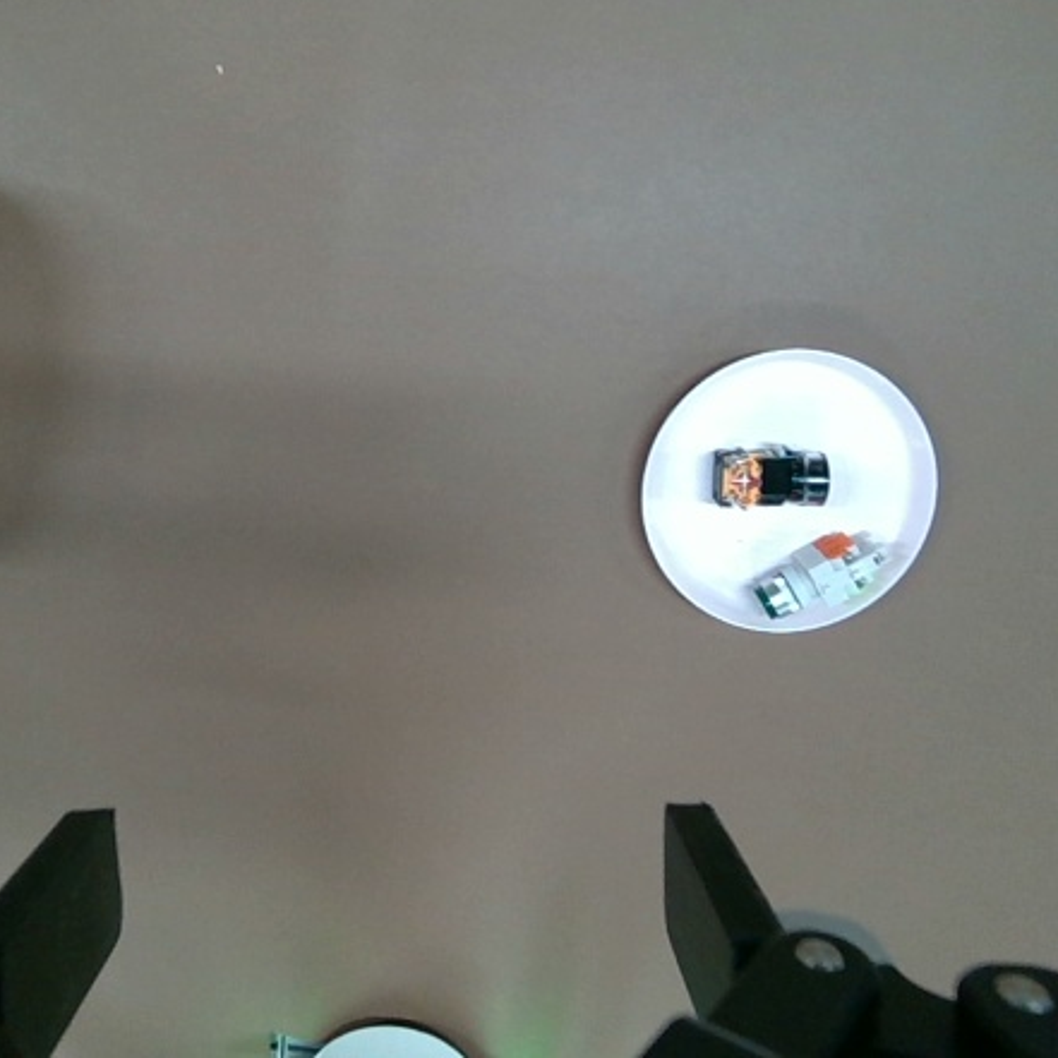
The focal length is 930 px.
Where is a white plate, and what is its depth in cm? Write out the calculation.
Location: (812, 399)
Opposite edges: (641, 491), (936, 491)
Apparent size = 936 − 641 = 295 px
Physical size ≈ 18.6 cm
Distance from the camera = focal length × physical size ÷ apparent size = 930 × 18.6 ÷ 295 = 58.6 cm
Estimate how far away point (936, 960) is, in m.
0.67
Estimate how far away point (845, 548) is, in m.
0.58
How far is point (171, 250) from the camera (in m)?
0.60
